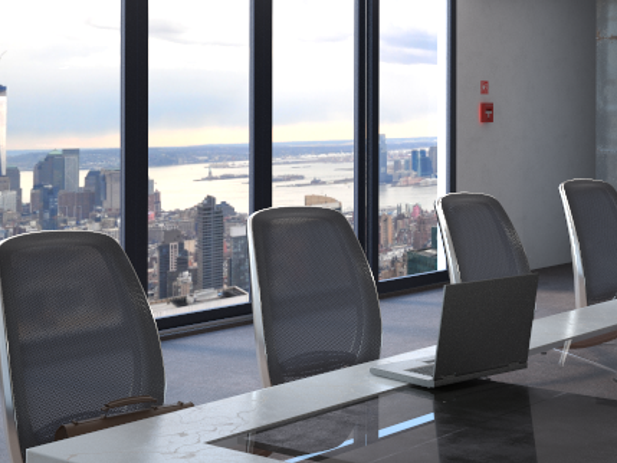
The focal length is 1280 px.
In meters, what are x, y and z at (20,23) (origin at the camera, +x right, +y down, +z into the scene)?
(-1.66, -1.21, 7.47)

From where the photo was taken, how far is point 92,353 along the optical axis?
11.0 feet

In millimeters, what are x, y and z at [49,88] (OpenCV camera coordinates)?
(-1526, -852, 7655)

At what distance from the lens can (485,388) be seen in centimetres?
341

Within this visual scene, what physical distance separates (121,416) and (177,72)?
17.6 feet

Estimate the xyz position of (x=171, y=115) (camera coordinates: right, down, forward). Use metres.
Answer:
(-0.89, -0.76, 8.39)

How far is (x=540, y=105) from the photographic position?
11.6 meters

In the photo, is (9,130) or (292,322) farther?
(9,130)

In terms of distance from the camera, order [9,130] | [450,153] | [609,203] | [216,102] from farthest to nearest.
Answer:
[450,153], [216,102], [9,130], [609,203]

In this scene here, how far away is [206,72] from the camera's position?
8587 millimetres

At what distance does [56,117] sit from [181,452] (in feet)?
16.9

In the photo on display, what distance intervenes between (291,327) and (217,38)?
4.90 meters

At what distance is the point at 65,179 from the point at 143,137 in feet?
2.09

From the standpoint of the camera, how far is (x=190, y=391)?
687 centimetres

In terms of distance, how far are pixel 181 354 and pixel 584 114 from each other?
231 inches

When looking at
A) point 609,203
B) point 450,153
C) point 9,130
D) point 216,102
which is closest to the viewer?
point 609,203

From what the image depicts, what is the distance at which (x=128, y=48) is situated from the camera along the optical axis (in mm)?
8051

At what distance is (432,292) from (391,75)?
1.78 meters

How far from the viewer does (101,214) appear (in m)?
8.02

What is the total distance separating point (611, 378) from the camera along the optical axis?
3.51 m

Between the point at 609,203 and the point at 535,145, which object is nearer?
the point at 609,203

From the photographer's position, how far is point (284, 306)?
13.3ft
